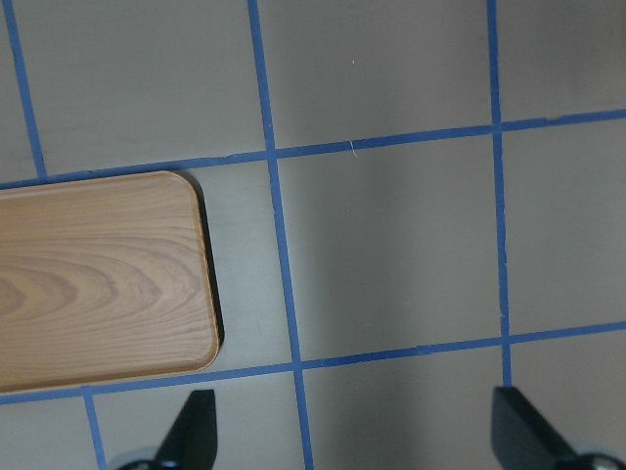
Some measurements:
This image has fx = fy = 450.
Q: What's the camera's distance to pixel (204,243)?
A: 49.2 centimeters.
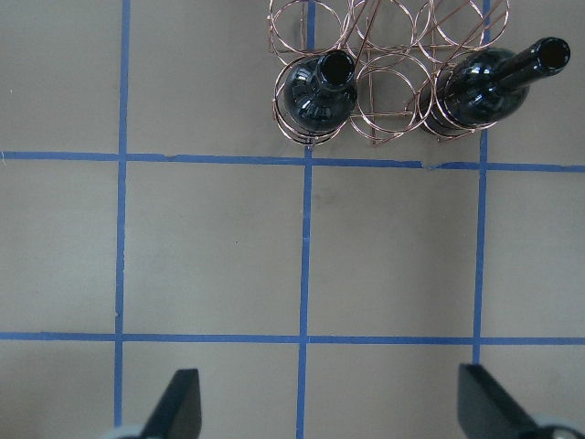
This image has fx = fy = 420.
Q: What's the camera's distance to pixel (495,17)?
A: 56.9 centimeters.
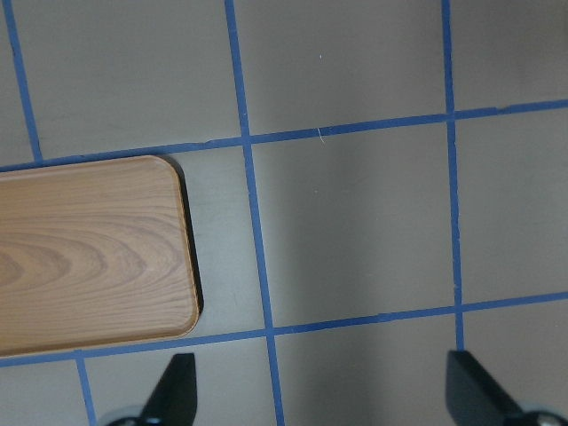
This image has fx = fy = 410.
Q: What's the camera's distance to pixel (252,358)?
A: 52.3 centimeters.
